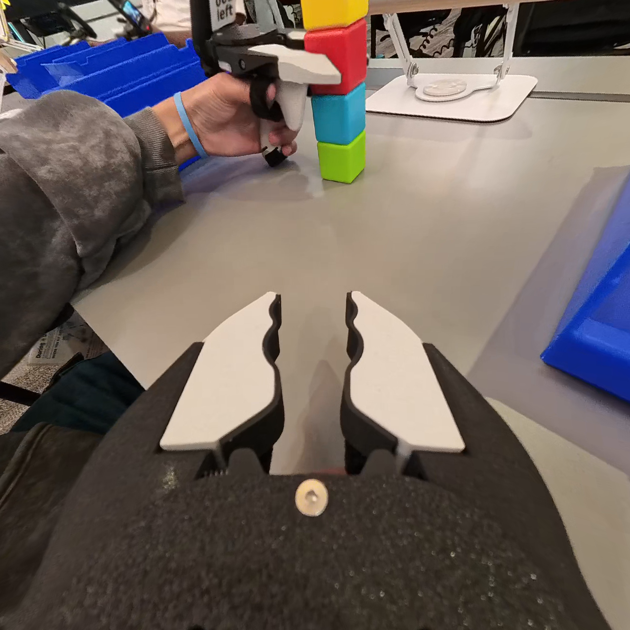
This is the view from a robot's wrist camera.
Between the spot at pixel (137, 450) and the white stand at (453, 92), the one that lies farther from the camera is the white stand at (453, 92).
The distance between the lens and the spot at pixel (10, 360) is 0.249 m.
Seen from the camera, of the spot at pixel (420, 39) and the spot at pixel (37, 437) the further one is the spot at pixel (420, 39).
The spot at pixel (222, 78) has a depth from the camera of 0.267 m.
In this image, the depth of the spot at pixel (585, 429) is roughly 0.139 m.
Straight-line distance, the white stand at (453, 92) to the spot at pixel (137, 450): 0.552 m.
